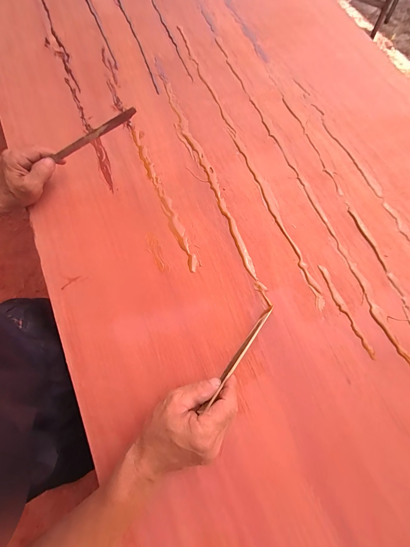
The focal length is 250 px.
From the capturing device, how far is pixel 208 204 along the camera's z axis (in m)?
0.431

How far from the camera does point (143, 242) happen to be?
1.363ft

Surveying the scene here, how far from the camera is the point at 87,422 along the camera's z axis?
1.133 ft

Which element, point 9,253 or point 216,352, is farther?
point 9,253

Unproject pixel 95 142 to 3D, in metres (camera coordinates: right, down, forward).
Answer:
(-0.206, -0.246, 0.465)

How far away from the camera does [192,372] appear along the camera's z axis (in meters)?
0.362

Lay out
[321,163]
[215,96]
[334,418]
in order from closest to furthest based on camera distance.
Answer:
[334,418]
[321,163]
[215,96]

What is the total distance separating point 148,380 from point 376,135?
573mm

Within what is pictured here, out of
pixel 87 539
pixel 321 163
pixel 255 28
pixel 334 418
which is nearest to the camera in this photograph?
pixel 87 539

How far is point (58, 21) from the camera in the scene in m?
0.562

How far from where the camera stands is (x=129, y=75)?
1.680ft

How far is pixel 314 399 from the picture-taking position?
1.128 ft

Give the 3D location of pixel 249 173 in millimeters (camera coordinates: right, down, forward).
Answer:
(80, -180, 446)

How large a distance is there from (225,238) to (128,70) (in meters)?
0.425

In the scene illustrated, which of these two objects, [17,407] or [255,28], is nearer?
[17,407]

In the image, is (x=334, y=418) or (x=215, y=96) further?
(x=215, y=96)

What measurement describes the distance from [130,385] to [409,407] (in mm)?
388

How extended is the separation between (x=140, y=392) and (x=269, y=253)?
288mm

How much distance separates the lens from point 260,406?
345mm

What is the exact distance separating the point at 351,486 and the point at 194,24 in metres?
0.881

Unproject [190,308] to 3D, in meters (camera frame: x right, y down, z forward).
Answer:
(-0.023, 0.055, 0.386)

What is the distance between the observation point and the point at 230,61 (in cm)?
51.7

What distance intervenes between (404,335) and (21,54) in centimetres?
91.4
